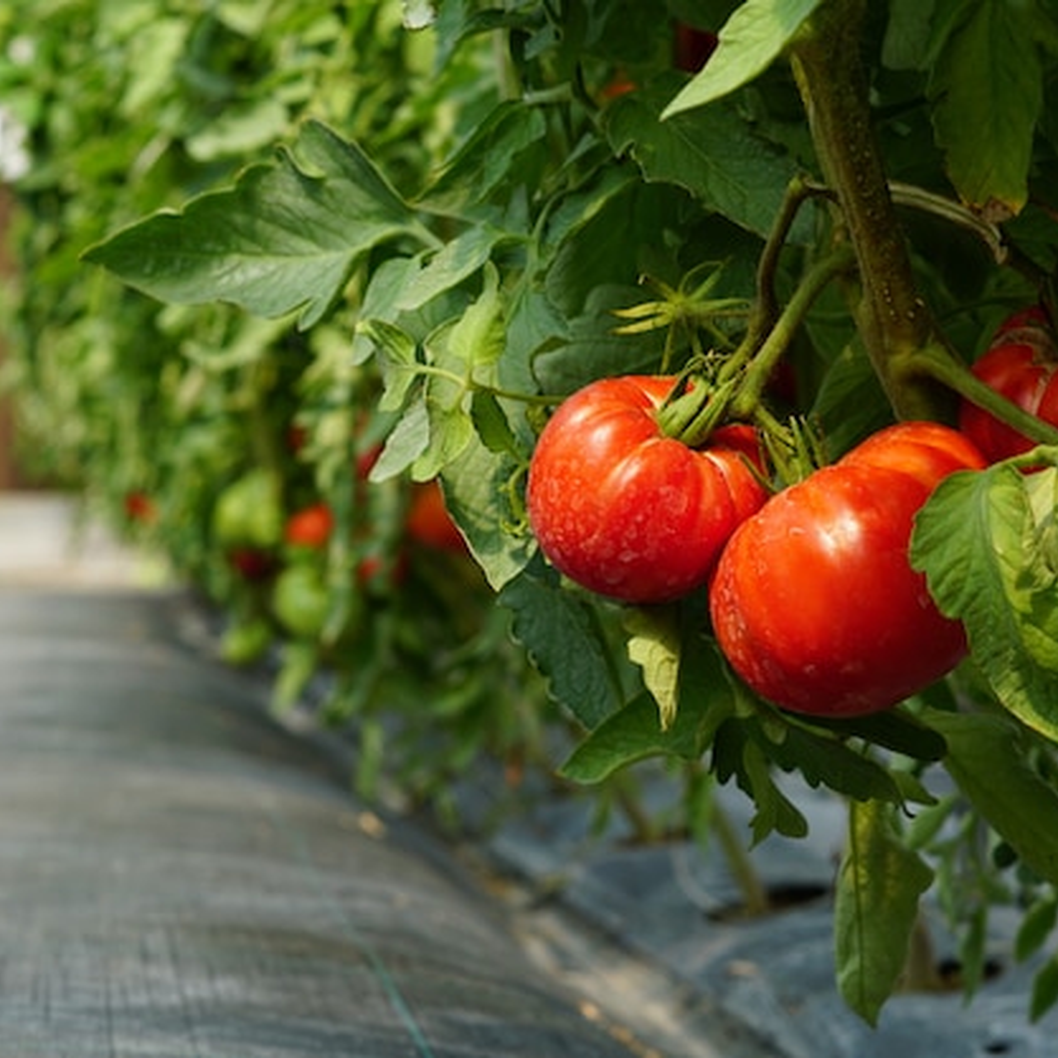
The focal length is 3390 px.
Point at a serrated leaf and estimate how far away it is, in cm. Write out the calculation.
Position in the image: (267, 234)
Edge pixels: (87, 260), (397, 196)
Apparent size = sqrt((397 - 87)**2 + (260 - 196)**2) = 317 px
True size ~ 10.8 cm
Distance from the camera = focal length * true size / apparent size = 3390 * 10.8 / 317 = 115.5 cm
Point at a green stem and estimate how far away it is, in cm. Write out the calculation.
Position in the image: (785, 333)
Edge pixels: (731, 414), (841, 247)
Apparent size = sqrt((841 - 731)**2 + (414 - 247)**2) = 200 px
True size ~ 6.1 cm
Distance from the camera = focal length * true size / apparent size = 3390 * 6.1 / 200 = 103.4 cm
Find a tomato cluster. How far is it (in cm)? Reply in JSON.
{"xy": [823, 526], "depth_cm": 98.7}
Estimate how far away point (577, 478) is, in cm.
102.0
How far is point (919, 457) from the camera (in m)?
1.011
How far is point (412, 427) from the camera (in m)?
1.095
